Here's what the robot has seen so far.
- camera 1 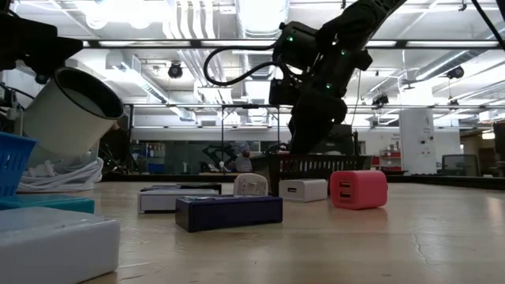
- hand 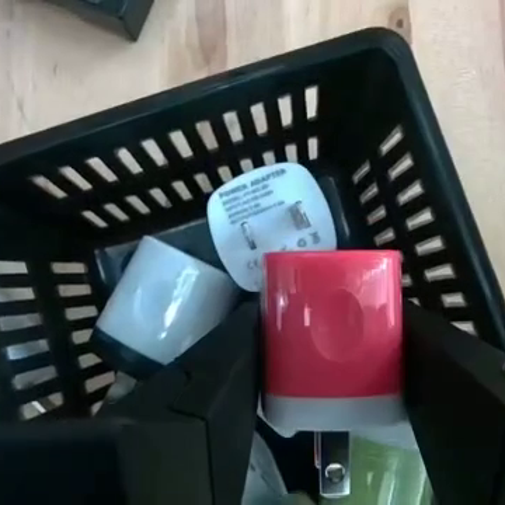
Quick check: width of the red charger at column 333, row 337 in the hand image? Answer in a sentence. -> To grasp the red charger at column 333, row 337 in the hand image, the gripper must open about 0.027 metres.
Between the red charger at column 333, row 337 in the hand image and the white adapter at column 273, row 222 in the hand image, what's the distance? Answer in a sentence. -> Measured in 3D, the distance from the red charger at column 333, row 337 in the hand image to the white adapter at column 273, row 222 in the hand image is 0.037 metres.
